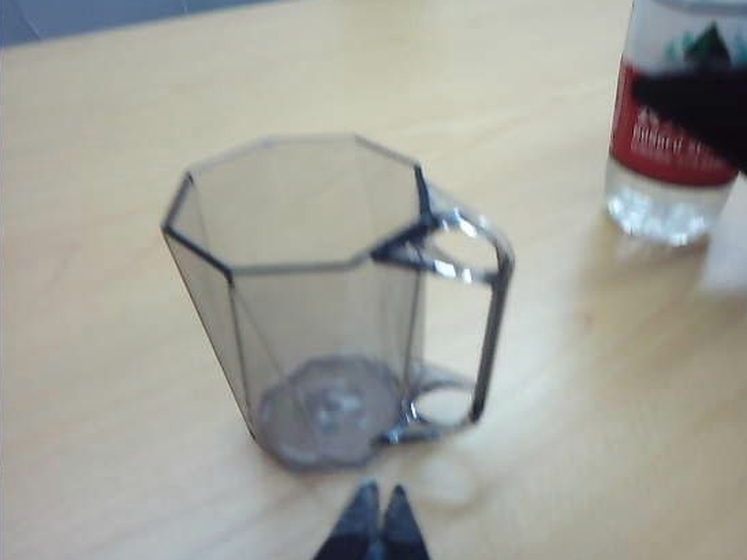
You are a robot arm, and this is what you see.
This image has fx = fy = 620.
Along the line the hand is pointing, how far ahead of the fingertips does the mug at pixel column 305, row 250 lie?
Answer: 0.147 meters
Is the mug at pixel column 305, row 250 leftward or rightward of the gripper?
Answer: Left
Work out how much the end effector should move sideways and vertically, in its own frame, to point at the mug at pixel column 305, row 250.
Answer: 0.046 meters to the left, 0.034 meters down
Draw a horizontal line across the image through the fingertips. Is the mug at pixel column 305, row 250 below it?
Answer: No
